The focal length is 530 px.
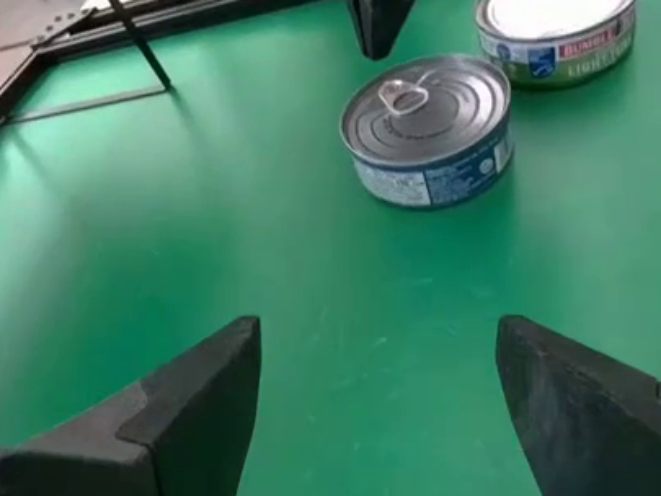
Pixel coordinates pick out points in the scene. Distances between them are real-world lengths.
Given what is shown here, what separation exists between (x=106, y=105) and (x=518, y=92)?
343 mm

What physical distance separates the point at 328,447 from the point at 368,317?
5.8cm

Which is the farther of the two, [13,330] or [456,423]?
[13,330]

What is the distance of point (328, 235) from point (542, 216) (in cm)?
10.3

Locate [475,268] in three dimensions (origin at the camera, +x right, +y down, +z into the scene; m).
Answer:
(0.064, 0.009, 0.232)

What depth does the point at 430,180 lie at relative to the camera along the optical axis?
24.7 cm

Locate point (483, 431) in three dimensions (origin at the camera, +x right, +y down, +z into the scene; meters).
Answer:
(0.055, 0.065, 0.188)

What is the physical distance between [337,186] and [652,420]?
0.241 metres

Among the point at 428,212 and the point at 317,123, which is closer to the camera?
the point at 428,212

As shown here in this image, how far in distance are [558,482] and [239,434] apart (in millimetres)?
52

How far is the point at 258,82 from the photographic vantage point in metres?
0.397

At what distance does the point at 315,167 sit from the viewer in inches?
12.27

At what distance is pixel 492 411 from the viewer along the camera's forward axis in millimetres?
191

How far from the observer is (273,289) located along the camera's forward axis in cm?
26.3

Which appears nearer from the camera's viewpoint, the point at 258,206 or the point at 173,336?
the point at 173,336

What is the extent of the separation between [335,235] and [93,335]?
0.464ft

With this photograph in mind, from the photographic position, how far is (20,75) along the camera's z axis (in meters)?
0.538

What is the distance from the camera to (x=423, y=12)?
38.0 cm

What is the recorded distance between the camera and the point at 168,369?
79 millimetres

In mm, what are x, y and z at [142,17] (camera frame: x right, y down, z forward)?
(-185, -228, 518)

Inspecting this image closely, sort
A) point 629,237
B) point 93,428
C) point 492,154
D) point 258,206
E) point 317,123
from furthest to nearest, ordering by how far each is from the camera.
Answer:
point 317,123 → point 258,206 → point 492,154 → point 629,237 → point 93,428

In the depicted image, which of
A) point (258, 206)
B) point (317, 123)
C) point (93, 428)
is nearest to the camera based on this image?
point (93, 428)

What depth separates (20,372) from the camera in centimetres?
28.4
